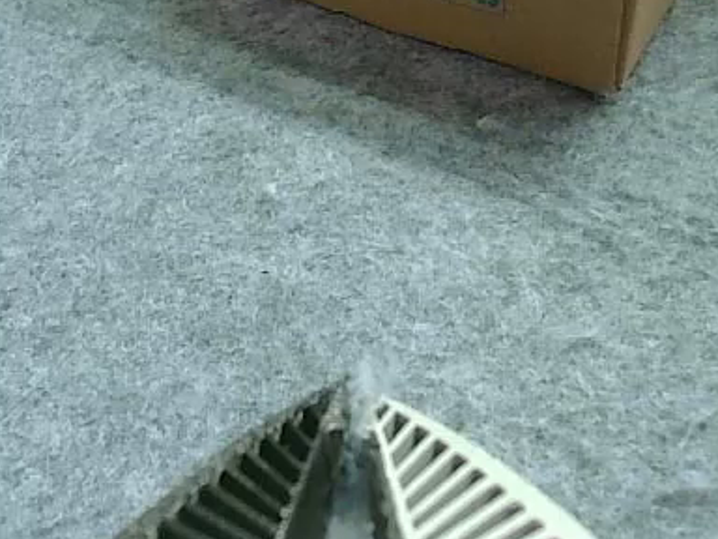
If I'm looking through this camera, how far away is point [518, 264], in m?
Estimated at 0.212 meters.
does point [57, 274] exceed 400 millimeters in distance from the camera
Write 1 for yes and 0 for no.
0
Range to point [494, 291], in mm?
Looks like 209 millimeters.
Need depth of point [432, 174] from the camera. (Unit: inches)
I'd estimate 9.1 inches.
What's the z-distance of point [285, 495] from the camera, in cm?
11.0 centimeters from the camera.
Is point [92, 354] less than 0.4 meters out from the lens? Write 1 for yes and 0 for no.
1
